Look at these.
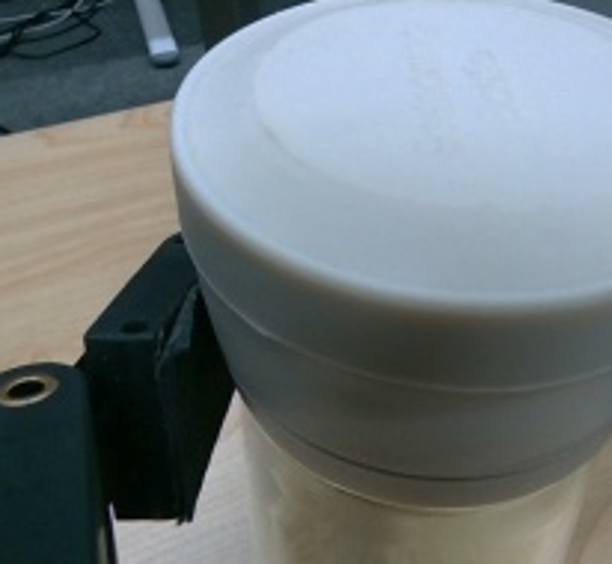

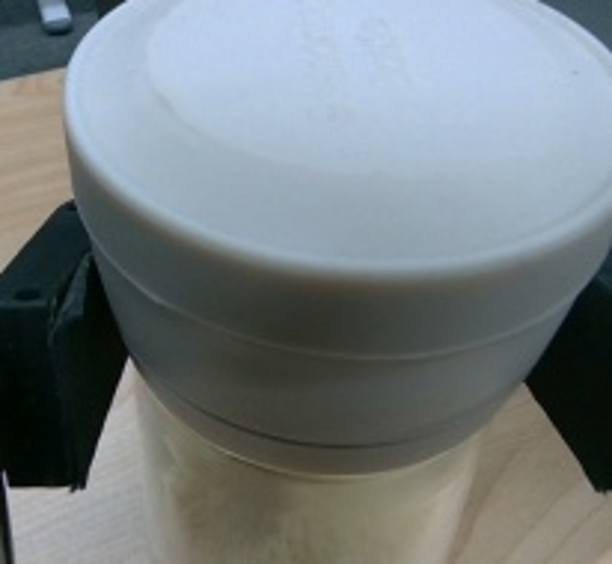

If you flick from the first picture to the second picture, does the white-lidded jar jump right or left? left
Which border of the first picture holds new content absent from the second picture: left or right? left
